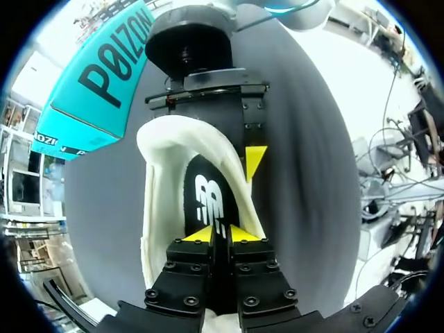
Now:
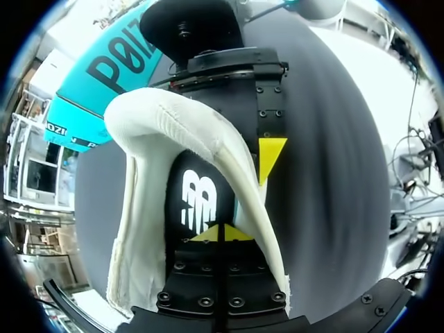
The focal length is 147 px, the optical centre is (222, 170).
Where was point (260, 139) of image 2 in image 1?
[246, 148]
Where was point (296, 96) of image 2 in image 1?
[274, 105]
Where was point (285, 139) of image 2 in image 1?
[265, 147]
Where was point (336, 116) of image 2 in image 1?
[309, 121]
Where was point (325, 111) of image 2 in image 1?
[299, 117]
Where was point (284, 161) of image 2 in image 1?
[264, 162]
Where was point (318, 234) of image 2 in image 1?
[296, 221]
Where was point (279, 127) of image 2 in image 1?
[261, 137]
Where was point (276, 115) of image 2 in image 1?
[258, 127]
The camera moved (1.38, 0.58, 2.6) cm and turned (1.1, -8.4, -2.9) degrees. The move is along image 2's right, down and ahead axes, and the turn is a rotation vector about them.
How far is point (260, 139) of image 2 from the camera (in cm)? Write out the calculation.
In image 1: (246, 148)
Lens distortion: small
With the camera's turn undone = (246, 148) rotated by (-1.1, 8.4, 2.9) degrees = (270, 152)
Shift in y = 152 - 139 = 13 px
Pixels from centre = 152 - 170 = -18 px
Depth = (focal length · move down - pixels from centre · move ahead) / shift = (147 · 0.58 - (-18) · 2.6) / 13 = (85.26 - (-46.8)) / 13 = 132.06 / 13 = 10.2 cm
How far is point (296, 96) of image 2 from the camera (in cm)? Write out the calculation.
In image 1: (274, 105)
Lens distortion: too large to triangulate
Depth by eye ≈ 14.0 cm
